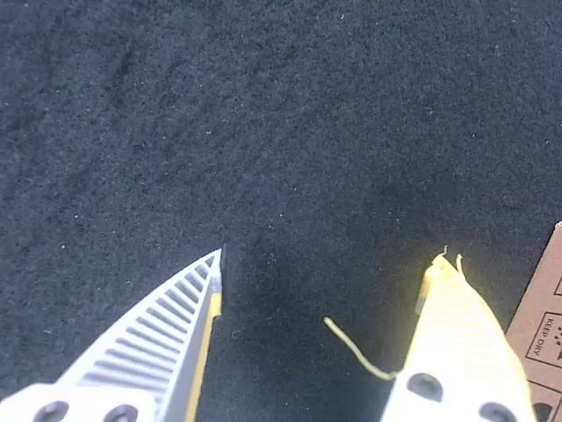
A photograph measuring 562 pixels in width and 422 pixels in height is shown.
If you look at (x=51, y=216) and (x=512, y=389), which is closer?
(x=512, y=389)

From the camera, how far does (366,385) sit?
0.165 meters

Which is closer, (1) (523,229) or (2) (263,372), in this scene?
(2) (263,372)

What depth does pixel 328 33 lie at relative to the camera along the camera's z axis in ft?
0.592

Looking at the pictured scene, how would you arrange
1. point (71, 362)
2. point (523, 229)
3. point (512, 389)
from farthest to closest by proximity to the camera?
point (523, 229) > point (71, 362) > point (512, 389)

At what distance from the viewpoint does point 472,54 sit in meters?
0.196

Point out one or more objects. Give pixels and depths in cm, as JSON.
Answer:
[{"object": "black cloth tabletop", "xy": [263, 105], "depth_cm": 17.0}]

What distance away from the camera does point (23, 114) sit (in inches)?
5.95

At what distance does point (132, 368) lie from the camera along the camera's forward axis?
0.282 ft

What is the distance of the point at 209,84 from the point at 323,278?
0.306ft

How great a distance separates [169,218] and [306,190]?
0.058 m

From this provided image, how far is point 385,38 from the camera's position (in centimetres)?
18.6

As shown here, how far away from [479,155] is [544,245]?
5.4 cm

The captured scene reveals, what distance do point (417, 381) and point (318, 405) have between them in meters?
0.098

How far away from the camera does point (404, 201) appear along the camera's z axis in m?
0.179

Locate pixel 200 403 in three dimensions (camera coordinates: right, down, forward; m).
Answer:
(-0.027, 0.075, 0.153)

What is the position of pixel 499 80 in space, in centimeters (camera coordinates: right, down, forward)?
(11.2, -6.1, 19.7)

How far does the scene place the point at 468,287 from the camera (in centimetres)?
10.6
